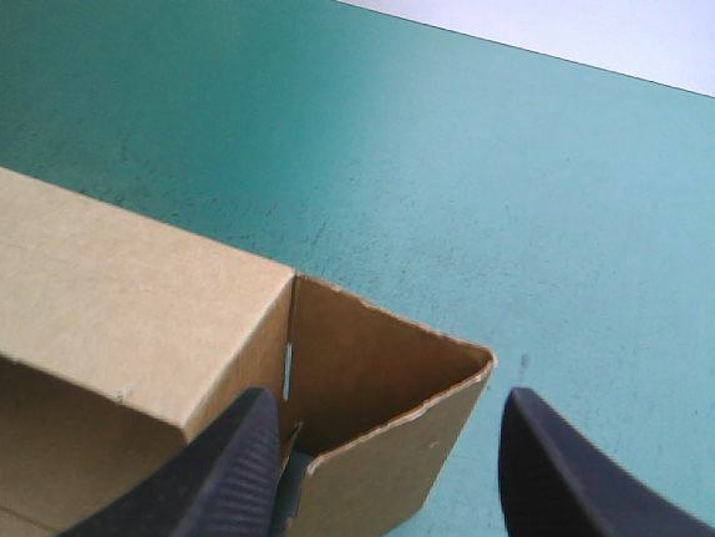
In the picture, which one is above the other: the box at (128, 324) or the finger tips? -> the box at (128, 324)
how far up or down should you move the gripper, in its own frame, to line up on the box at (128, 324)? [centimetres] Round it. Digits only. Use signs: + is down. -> 4
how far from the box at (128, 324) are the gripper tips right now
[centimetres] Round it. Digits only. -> 18
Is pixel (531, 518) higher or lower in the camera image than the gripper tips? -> lower
